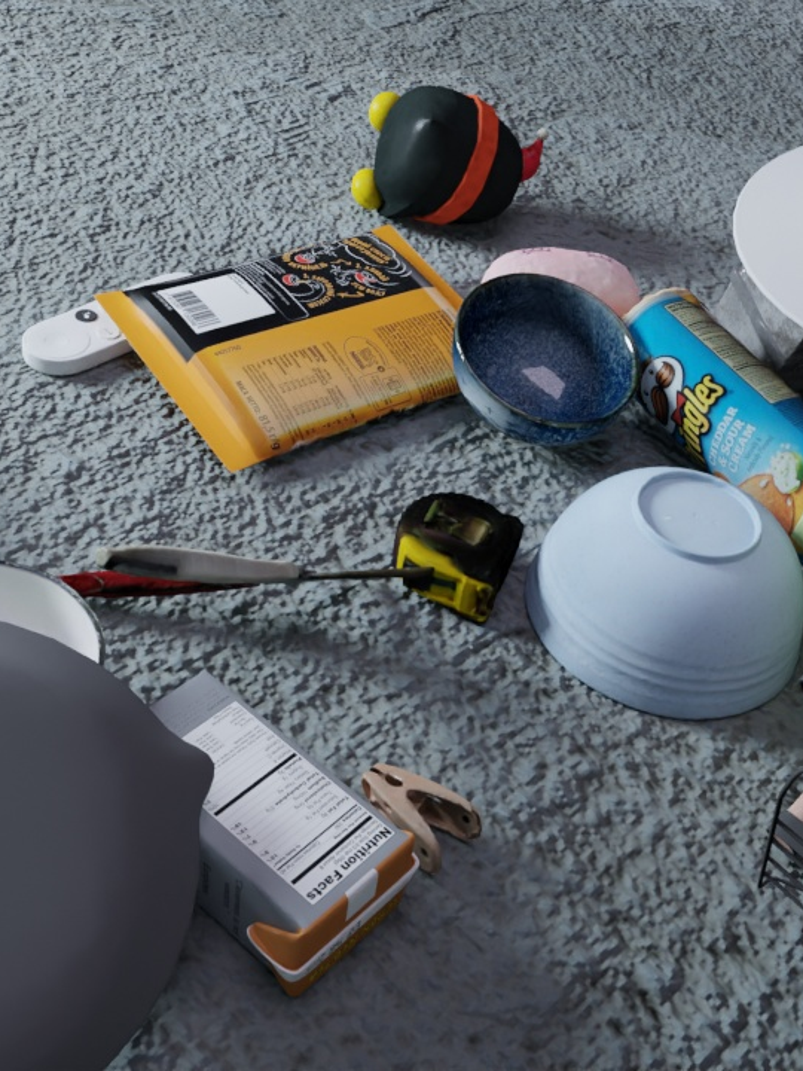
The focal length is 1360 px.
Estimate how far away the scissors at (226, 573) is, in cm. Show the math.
Opposite edges: (64, 575), (433, 575)
Physical span across the view: about 17.2 cm
Apparent span = 433 - 64 = 369 px
Distance = focal length * physical span / apparent span = 1360 * 17.2 / 369 = 63.4 cm
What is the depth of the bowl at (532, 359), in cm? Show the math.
Opposite edges: (451, 357), (637, 357)
Physical span across the view: about 11.1 cm
Apparent span = 637 - 451 = 186 px
Distance = focal length * physical span / apparent span = 1360 * 11.1 / 186 = 81.2 cm
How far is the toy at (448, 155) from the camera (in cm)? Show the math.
Opposite edges: (356, 172), (536, 172)
Physical span across the view: about 12.9 cm
Apparent span = 536 - 356 = 180 px
Distance = focal length * physical span / apparent span = 1360 * 12.9 / 180 = 97.5 cm
